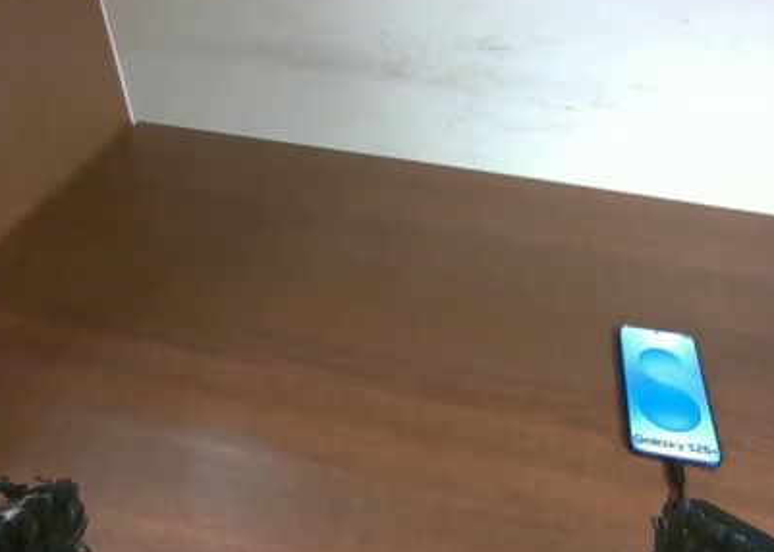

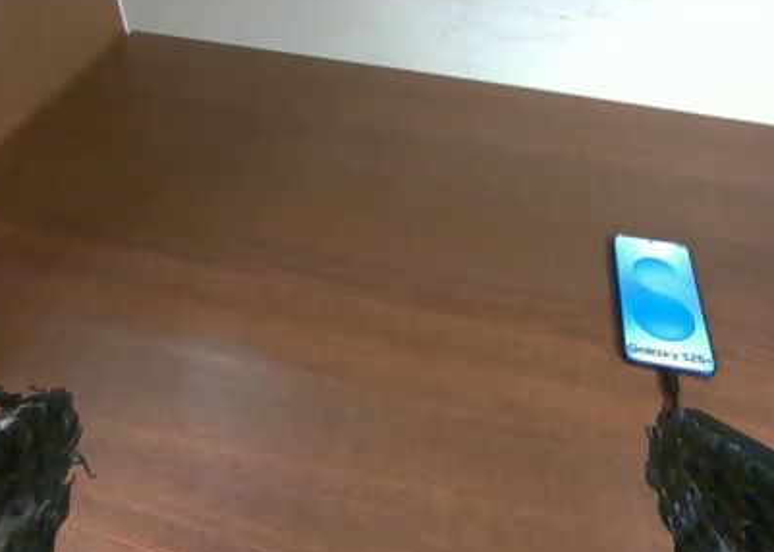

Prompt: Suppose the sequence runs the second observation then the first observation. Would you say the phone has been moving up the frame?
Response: no

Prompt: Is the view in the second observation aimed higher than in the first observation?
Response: no

